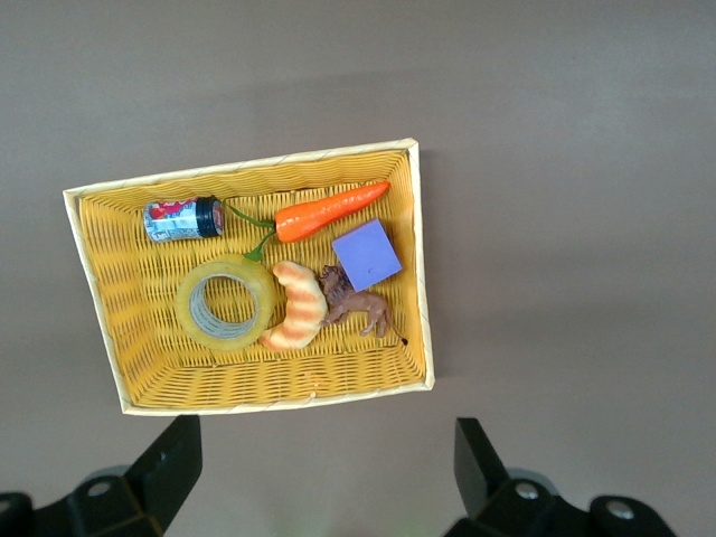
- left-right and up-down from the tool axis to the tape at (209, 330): 17.0 cm to the left, then 5.6 cm down
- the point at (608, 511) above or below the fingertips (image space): below
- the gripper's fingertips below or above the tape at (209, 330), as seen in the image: below
